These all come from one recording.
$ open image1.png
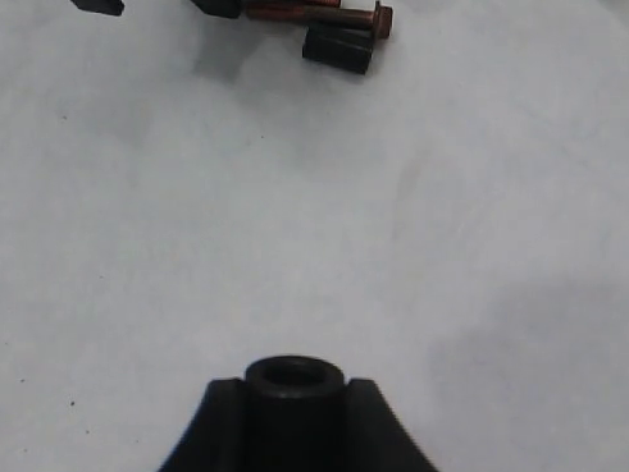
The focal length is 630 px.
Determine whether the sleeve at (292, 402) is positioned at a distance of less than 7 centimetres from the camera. no
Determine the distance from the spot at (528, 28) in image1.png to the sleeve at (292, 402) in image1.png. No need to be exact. ~29 centimetres
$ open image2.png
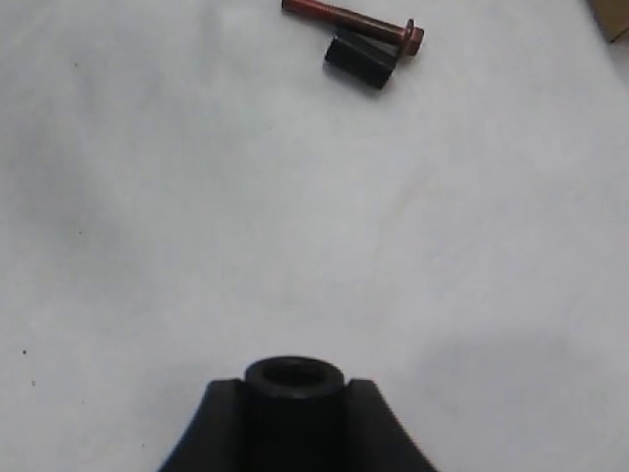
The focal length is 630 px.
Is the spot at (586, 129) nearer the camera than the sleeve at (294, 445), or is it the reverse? The sleeve at (294, 445), by the look of it.
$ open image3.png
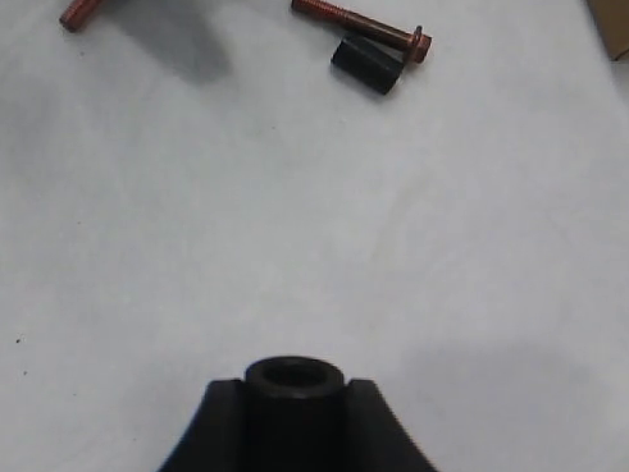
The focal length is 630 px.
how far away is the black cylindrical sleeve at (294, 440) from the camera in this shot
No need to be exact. Somewhere near 11 centimetres.
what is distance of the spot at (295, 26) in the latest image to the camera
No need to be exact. Roughly 32 centimetres from the viewpoint.
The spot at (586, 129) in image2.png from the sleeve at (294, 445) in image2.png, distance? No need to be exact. 29 centimetres
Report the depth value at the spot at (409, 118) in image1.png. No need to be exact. The camera is 32 centimetres from the spot at (409, 118) in image1.png.
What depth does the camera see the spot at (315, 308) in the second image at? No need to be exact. Roughly 30 centimetres from the viewpoint.
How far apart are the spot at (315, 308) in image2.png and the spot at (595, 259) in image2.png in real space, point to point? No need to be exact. The distance is about 15 centimetres.
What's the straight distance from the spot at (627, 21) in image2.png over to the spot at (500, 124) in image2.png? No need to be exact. Roughly 9 centimetres.
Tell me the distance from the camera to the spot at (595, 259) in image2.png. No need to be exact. 33 centimetres, roughly.
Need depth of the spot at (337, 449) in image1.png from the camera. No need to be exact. The camera is 10 centimetres from the spot at (337, 449) in image1.png.
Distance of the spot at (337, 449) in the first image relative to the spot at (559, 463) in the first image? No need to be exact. It's about 23 centimetres.
